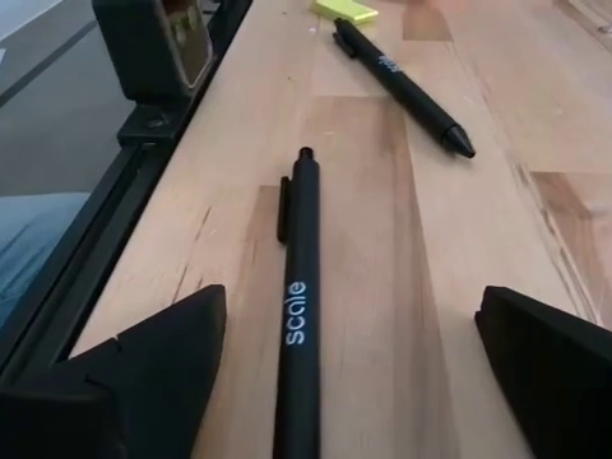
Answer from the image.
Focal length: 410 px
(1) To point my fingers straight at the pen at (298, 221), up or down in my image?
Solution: up
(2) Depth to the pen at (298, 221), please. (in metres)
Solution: 0.132 m
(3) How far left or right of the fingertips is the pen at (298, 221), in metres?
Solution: 0.017 m left
